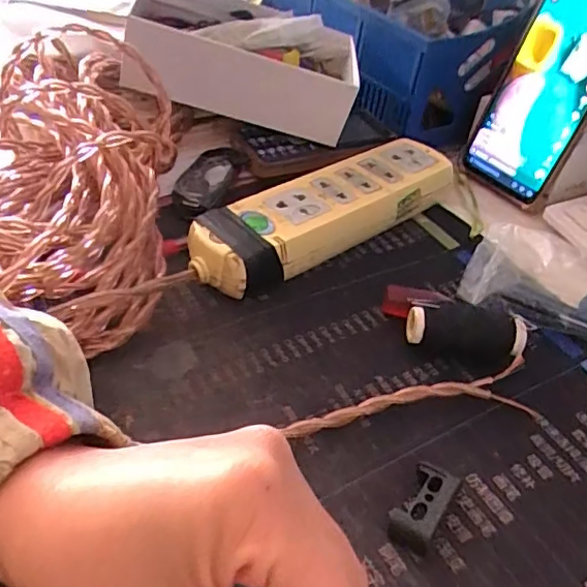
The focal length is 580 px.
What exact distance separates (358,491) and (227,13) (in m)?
0.373

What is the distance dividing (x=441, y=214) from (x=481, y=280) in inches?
3.56

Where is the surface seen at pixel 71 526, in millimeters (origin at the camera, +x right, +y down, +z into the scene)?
(-61, 64, 159)

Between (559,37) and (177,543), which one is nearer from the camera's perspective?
(177,543)

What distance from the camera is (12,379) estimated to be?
19.5cm

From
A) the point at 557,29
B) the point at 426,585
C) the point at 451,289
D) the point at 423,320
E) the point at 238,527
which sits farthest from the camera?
the point at 557,29

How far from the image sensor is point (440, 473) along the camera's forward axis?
0.264 meters

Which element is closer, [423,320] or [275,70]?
[423,320]

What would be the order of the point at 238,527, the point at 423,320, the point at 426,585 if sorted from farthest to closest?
the point at 423,320 → the point at 426,585 → the point at 238,527

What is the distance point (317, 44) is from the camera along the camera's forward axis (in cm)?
47.3

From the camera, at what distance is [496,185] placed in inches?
18.72

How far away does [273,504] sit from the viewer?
150mm

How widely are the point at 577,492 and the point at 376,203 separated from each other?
20.8cm

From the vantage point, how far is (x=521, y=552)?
0.252 meters

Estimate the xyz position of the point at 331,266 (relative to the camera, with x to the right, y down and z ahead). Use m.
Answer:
(0.025, -0.018, 0.387)

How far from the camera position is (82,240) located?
0.312 m

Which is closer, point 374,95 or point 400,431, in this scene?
point 400,431

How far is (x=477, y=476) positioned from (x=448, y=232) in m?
0.208

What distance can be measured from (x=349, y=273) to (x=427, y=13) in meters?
0.229

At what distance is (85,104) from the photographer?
0.398 m

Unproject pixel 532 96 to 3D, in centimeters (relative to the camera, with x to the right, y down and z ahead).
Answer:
(18.2, -15.0, 44.0)

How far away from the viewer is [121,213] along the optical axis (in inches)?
13.08

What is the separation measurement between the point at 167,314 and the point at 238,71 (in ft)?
0.628
